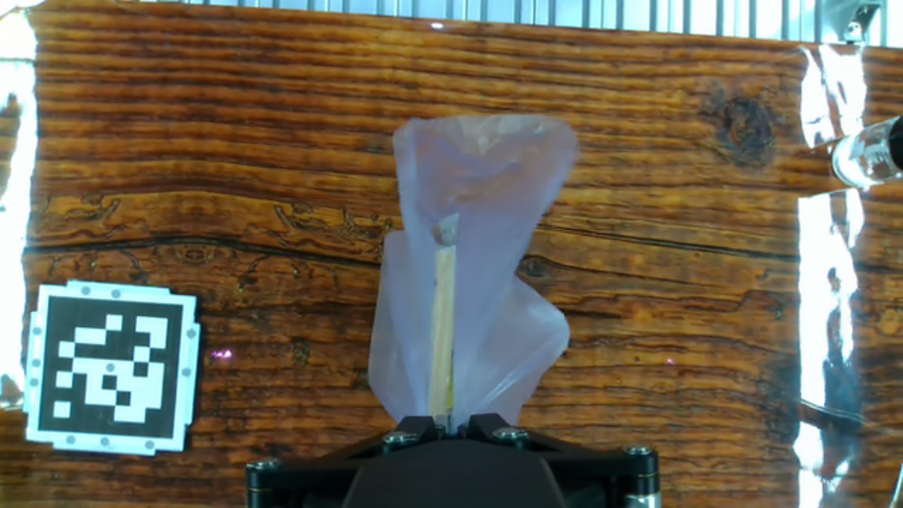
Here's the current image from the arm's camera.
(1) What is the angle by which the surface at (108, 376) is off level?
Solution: Around 2 deg
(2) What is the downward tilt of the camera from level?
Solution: Around 87 deg
